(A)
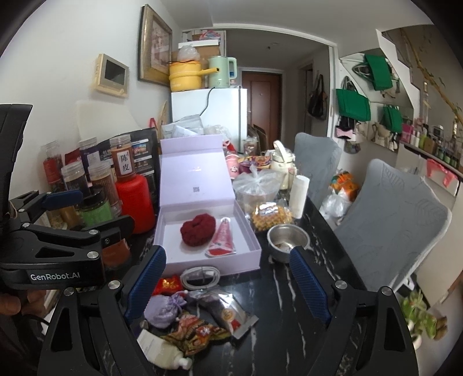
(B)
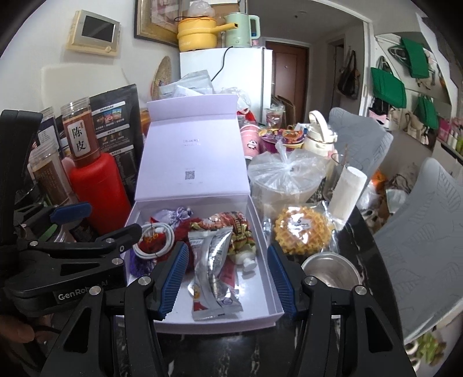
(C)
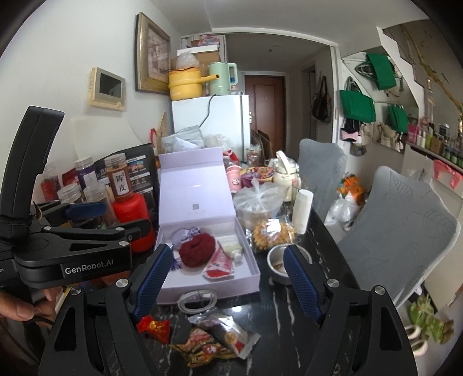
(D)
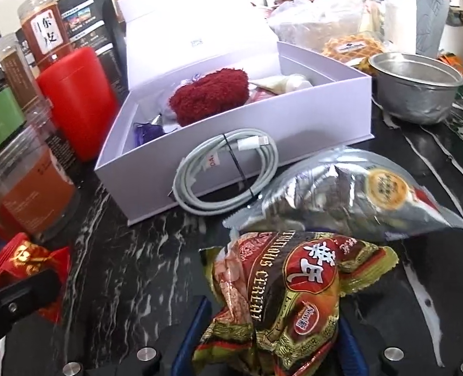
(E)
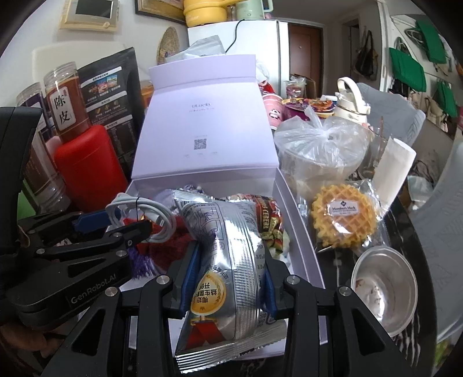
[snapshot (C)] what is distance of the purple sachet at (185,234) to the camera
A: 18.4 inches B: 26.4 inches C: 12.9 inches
A
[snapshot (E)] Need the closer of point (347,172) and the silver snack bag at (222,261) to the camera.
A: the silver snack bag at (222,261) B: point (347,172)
A
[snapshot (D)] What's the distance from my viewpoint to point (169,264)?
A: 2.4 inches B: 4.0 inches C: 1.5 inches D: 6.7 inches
D
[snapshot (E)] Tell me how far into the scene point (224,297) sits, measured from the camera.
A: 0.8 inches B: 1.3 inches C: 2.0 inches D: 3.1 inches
D
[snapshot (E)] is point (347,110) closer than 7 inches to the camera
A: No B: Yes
A
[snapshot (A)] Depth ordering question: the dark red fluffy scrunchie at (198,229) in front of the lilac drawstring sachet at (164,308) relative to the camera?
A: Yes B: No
B
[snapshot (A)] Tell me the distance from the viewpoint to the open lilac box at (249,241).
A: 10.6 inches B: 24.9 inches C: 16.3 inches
C
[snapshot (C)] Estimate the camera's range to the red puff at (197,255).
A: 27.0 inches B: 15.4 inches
B
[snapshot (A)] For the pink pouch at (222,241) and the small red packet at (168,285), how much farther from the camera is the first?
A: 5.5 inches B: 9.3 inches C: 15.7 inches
A
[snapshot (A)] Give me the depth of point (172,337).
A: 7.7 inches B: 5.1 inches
A
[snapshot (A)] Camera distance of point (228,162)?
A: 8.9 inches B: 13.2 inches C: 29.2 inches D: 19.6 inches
C
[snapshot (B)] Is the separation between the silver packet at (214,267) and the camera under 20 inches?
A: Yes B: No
A
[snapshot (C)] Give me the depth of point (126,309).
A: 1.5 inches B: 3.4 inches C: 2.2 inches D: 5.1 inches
C
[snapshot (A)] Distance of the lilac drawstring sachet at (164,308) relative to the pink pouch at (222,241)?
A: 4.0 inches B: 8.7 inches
B
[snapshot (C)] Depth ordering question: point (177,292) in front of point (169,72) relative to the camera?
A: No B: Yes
B
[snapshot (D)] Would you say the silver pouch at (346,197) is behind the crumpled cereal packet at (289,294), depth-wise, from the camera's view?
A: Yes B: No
A
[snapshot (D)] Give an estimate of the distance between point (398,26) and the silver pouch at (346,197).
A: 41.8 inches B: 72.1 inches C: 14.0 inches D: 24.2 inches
C
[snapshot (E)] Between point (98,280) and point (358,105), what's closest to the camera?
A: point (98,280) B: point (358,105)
A
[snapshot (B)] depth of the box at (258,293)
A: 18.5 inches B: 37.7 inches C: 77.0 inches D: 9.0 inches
D
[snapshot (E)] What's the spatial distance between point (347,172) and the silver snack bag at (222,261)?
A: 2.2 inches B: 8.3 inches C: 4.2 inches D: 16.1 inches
B
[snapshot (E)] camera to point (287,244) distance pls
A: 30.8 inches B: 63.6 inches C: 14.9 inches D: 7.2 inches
D
